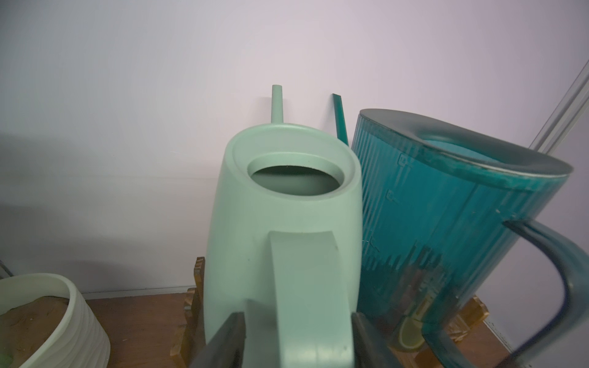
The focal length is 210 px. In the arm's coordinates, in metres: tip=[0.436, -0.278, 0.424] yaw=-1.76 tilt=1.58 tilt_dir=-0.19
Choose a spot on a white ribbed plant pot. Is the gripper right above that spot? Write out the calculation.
White ribbed plant pot: pixel (76, 346)
Spot straight below the gripper: (294, 315)
Gap right in the picture ~ -0.286 m
Gap up in the picture ~ 0.116 m (measured in the arm's xy plane; from this camera angle, the point appears below the landing spot)
Picture right, in the arm's axes = (cos(yaw), sin(yaw)) = (cos(-1.76), sin(-1.76)) = (-0.188, -0.982)
Picture up, in the arm's axes = (-sin(yaw), cos(yaw)) = (0.982, -0.188)
Move = gap right * picture right + gap up * picture up = -0.286 * (-0.188, -0.982) + 0.116 * (0.982, -0.188) = (0.168, 0.259) m
New position = tip + move = (0.436, -0.278) + (0.168, 0.259) = (0.604, -0.019) m
Distance to move = sqrt(0.168**2 + 0.259**2) = 0.309 m
Lined up (within 0.02 m)? 0.309 >= 0.02, so no
